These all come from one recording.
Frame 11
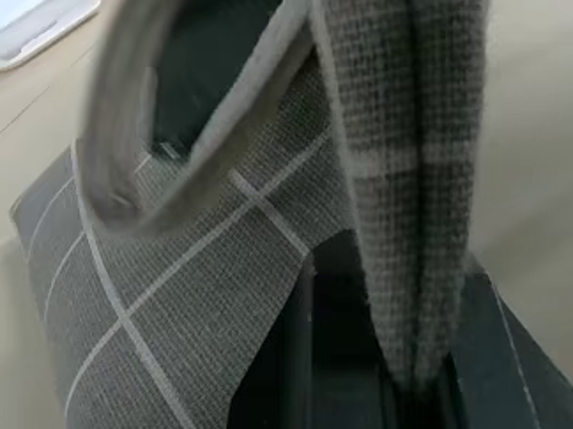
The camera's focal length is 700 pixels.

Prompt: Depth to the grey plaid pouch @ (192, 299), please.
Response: roughly 11.9 cm

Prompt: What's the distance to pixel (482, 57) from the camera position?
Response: roughly 6.0 cm

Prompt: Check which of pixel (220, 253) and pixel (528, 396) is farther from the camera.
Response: pixel (220, 253)

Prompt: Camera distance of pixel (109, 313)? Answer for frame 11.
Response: roughly 13.4 cm

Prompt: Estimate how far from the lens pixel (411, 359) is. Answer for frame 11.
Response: roughly 6.4 cm

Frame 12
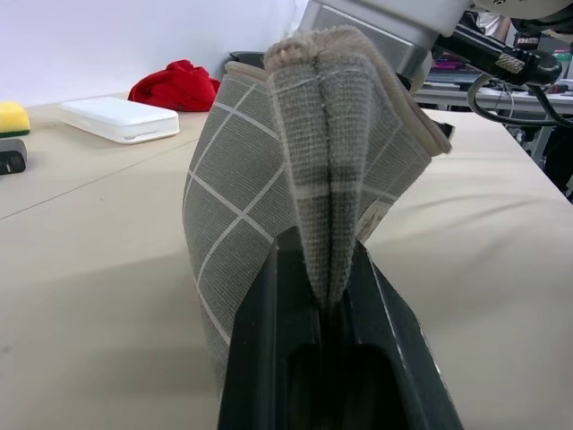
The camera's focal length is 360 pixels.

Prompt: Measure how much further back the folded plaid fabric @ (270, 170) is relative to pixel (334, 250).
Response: roughly 5.3 cm

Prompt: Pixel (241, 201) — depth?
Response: roughly 11.7 cm

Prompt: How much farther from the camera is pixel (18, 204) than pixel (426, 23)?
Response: roughly 15.0 cm

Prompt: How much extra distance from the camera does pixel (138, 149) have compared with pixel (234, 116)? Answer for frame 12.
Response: roughly 31.2 cm

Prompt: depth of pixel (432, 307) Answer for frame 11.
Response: roughly 6.2 cm

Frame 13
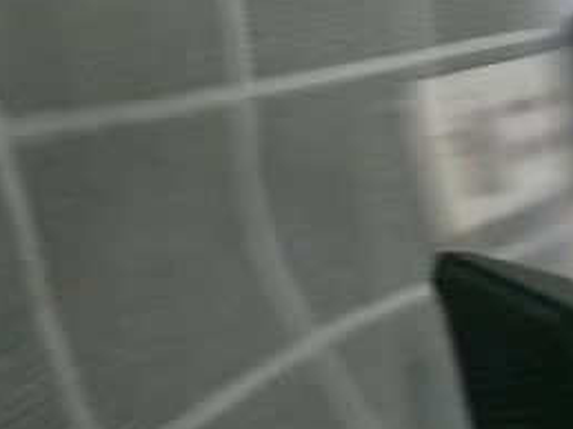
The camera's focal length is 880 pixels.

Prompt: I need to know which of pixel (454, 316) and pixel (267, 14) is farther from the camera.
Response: pixel (267, 14)

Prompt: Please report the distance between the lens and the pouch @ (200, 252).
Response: roughly 10.6 cm

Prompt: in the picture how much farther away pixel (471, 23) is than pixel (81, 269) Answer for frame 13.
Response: roughly 8.6 cm

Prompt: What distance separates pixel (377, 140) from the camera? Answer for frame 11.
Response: roughly 6.0 cm

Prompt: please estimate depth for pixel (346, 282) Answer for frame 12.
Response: roughly 6.4 cm

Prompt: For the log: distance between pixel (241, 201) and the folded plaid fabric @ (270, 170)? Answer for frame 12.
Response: roughly 1.4 cm

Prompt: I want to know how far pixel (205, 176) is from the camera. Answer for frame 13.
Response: roughly 11.0 cm

